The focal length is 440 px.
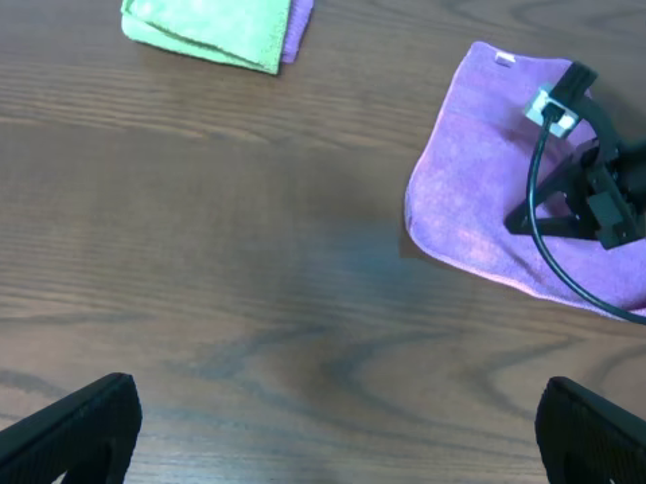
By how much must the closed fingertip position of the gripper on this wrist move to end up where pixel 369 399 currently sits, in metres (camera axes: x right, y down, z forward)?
(0.034, 0.086, 0.236)

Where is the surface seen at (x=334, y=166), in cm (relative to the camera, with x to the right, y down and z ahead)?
(1.1, -7.4, 42.6)

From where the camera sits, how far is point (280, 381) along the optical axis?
0.334 meters

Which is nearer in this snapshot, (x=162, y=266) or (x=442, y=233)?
(x=162, y=266)

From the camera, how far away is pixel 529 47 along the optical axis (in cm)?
52.6

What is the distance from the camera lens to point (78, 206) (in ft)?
1.273

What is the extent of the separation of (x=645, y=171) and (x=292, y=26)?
14.49 inches

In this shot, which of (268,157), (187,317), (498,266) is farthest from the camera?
(268,157)

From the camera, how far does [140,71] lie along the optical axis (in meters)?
0.462

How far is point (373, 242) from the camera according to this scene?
0.392 metres

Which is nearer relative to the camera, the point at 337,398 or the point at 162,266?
the point at 337,398

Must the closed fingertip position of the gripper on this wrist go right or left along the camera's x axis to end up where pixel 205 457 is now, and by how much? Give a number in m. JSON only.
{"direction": "left", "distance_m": 0.084}

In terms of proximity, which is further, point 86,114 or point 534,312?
point 86,114

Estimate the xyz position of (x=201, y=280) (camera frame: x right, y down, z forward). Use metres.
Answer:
(-0.101, 0.032, 0.365)

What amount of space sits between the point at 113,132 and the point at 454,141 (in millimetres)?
337

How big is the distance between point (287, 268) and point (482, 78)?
0.318m

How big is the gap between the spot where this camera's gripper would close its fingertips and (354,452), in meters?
0.250

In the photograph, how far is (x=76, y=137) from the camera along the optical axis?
42.0 centimetres

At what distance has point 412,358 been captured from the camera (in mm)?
348

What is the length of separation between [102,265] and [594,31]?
63.3 cm

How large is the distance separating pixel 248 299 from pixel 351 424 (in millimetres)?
127

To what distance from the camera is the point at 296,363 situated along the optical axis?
34.0cm

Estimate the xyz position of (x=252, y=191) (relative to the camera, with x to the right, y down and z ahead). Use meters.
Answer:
(-0.065, -0.047, 0.406)

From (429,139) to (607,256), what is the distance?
0.199 m

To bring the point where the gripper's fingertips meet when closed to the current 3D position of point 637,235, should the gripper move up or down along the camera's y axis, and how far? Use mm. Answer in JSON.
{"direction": "up", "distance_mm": 38}

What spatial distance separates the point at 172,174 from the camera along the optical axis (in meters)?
0.409

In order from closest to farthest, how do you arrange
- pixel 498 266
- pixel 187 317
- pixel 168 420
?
pixel 168 420 < pixel 187 317 < pixel 498 266
